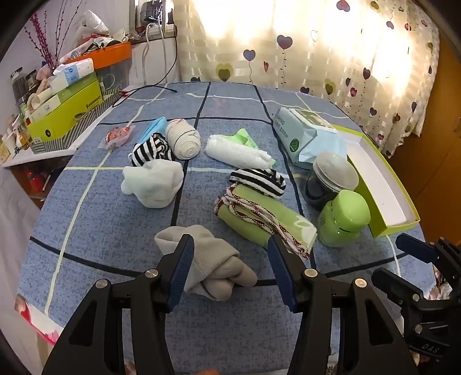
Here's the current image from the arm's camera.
How much is the width of the cream roll located at (184,138)? Answer in a sentence.
Answer: A grasp on the cream roll located at (184,138) requires a jaw opening of about 5.0 cm.
what depth is the cream roll located at (184,138) at
Answer in a sentence.
Answer: Measured from the camera, the cream roll located at (184,138) is 24.7 cm away.
I'm wondering how far the folded green towel located at (265,219) is from the striped sock located at (259,179). Answer in a sentence.
Answer: The estimated distance from the folded green towel located at (265,219) to the striped sock located at (259,179) is 4.9 cm.
I'd like to know which is nearer the camera: the striped sock located at (259,179) or the grey rolled sock located at (213,265). Answer in a sentence.
Answer: Out of the striped sock located at (259,179) and the grey rolled sock located at (213,265), closest to the camera is the grey rolled sock.
I want to know how far the cream roll located at (184,138) is from the white roll located at (239,151). Answer in a sentence.
Answer: Taking depth into account, the cream roll located at (184,138) and the white roll located at (239,151) are 8.3 cm apart.
